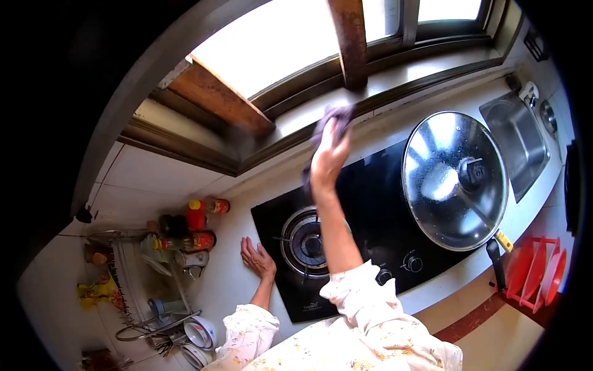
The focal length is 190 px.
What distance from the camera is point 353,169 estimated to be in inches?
26.24

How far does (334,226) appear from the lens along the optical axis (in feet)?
1.045

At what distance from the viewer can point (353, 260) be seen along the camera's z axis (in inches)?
12.37

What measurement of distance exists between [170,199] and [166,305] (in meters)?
0.431

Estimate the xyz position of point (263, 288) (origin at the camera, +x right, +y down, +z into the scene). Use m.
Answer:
(-0.071, 0.282, 0.478)

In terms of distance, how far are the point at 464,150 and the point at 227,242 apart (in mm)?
747

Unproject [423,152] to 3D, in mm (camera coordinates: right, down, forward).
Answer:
(382, -99, 437)

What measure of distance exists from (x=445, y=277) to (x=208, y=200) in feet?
2.590

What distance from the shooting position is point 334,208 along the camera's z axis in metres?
0.313

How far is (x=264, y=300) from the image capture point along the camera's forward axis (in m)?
0.444

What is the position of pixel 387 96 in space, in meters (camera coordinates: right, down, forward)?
(0.228, -0.211, 0.361)

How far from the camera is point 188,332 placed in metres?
0.582

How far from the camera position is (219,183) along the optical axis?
579 millimetres

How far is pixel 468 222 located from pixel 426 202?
115 mm

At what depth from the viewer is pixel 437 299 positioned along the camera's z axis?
374 mm

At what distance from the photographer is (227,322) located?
33.2 centimetres

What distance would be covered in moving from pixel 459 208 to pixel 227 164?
0.537 metres

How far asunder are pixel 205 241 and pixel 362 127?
2.016ft
